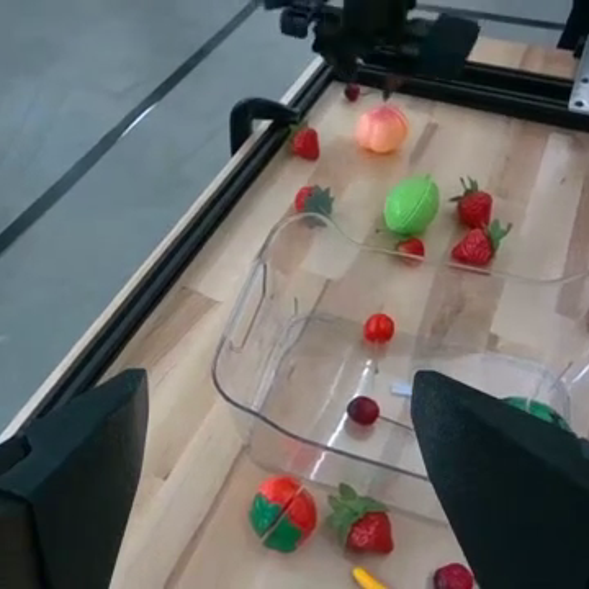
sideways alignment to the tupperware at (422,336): 14.9 cm to the right.
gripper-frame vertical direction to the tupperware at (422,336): Down.
